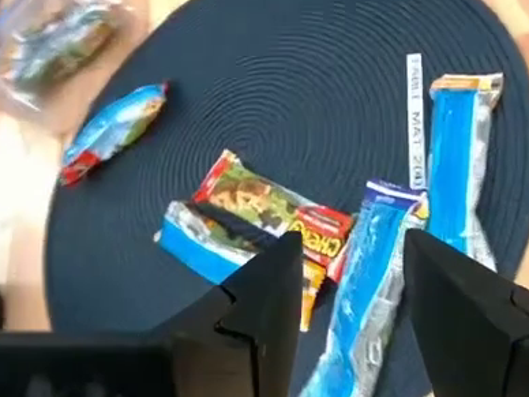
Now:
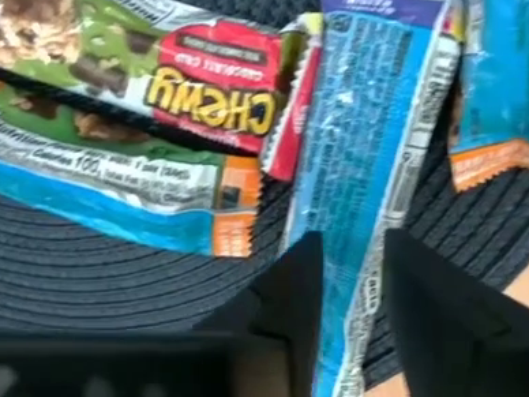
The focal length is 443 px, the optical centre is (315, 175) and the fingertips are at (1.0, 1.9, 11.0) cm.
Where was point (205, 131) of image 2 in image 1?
[307, 252]
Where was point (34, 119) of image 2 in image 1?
[225, 239]
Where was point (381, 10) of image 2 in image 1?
[388, 202]
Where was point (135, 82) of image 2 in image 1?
[283, 224]
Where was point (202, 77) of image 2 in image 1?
[312, 227]
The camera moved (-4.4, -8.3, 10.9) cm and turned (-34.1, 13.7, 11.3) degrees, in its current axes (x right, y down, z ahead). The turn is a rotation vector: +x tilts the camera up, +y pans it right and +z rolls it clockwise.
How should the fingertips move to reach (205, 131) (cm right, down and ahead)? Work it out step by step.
Same point in image 1: (307, 252)
Lens distortion: small
Corrected for the turn = (307, 252) rotated by (34.1, -13.7, -11.3) degrees = (179, -14)
Shift in y = -14 − 131 = -145 px
Pixels from centre = -14 − 175 = -189 px
Depth = (focal length × move down − pixels from centre × move ahead) / shift = (443 × (-8.3) − (-189) × 10.9) / (-145) = (-3676.9 − (-2060.1)) / (-145) = -1616.8 / (-145) = 11.2 cm
Right of the camera = (x − centre x) × depth / focal length = (205 − 315) × 11.2 / 443 = -2.8 cm
Down from the camera = (y − centre y) × depth / focal length = (131 − 175) × 11.2 / 443 = -1.1 cm
From the fingertips = (right, down, depth) − fingertips = (-2.8, -1.1, 11.2) − (1.0, 1.9, 11.0) = (-3.8, -3.0, 0.2) cm
If I closed now, would that point be between the fingertips? no
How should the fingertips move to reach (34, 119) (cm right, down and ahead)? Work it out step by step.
Same point in image 1: (225, 239)
Lens distortion: small
Corrected for the turn = (225, 239) rotated by (34.1, -13.7, -11.3) degrees = (78, -13)
Shift in y = -13 − 119 = -132 px
Pixels from centre = -13 − 175 = -188 px
Depth = (focal length × move down − pixels from centre × move ahead) / shift = (443 × (-8.3) − (-188) × 10.9) / (-132) = (-3676.9 − (-2049.2)) / (-132) = -1627.7 / (-132) = 12.3 cm
Right of the camera = (x − centre x) × depth / focal length = (34 − 315) × 12.3 / 443 = -7.8 cm
Down from the camera = (y − centre y) × depth / focal length = (119 − 175) × 12.3 / 443 = -1.6 cm
From the fingertips = (right, down, depth) − fingertips = (-7.8, -1.6, 12.3) − (1.0, 1.9, 11.0) = (-8.8, -3.5, 1.3) cm
If I closed now, would that point be between the fingertips? no
